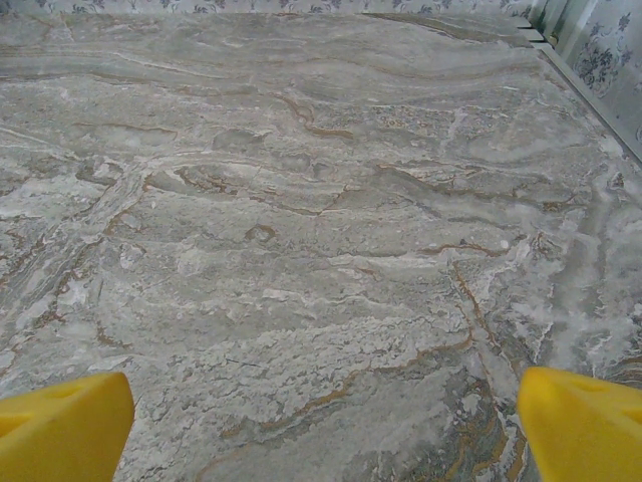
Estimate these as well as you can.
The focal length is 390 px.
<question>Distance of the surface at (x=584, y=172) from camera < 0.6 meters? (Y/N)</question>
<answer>Y</answer>
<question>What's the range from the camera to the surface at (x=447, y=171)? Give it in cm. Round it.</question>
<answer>roughly 23 centimeters</answer>
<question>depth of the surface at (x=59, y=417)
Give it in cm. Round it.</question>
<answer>roughly 7 centimeters</answer>
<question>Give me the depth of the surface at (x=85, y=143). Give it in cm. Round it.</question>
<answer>roughly 24 centimeters</answer>
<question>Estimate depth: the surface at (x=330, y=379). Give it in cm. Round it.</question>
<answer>roughly 15 centimeters</answer>
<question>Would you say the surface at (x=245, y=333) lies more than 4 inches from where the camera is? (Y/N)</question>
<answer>Y</answer>
